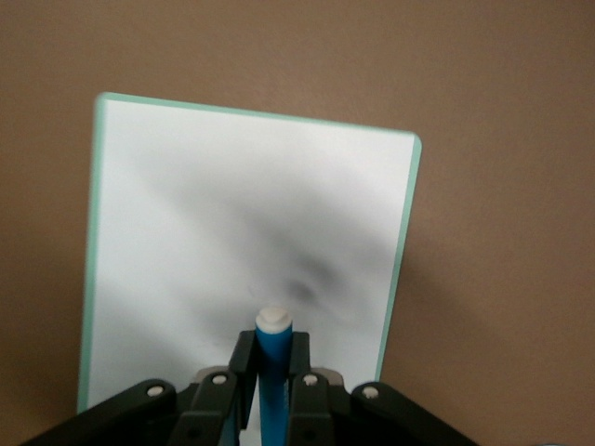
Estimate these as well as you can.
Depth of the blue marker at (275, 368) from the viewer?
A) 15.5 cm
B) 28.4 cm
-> A
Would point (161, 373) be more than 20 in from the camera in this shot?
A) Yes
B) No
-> B
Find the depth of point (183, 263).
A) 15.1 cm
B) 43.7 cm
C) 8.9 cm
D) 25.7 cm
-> D
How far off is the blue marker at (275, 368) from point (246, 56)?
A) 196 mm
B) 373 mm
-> A
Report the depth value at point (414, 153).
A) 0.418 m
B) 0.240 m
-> B
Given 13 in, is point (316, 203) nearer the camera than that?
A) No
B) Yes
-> B
